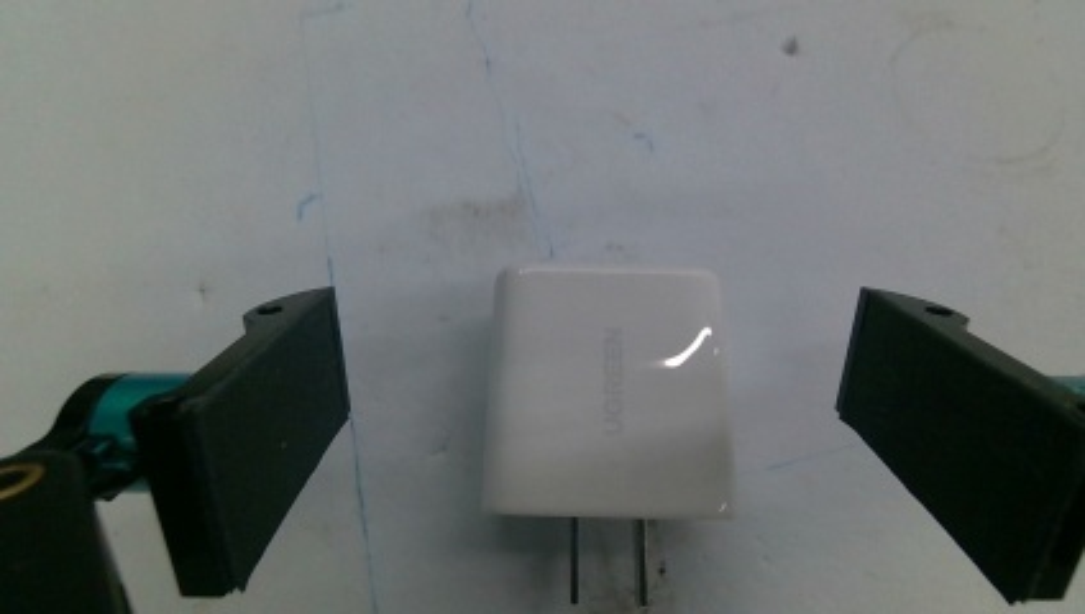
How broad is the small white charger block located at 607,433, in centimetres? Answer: ~4.3 cm
